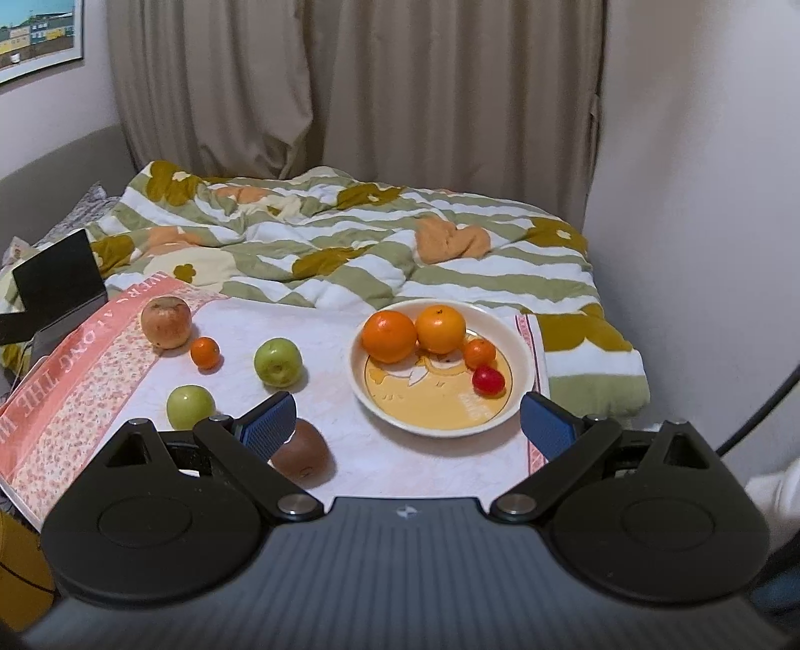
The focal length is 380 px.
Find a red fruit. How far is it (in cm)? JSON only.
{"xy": [487, 380], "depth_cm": 37.3}
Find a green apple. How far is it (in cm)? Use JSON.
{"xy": [279, 362], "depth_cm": 36.7}
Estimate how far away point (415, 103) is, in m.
1.301
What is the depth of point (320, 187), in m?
1.290
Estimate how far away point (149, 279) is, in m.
0.554
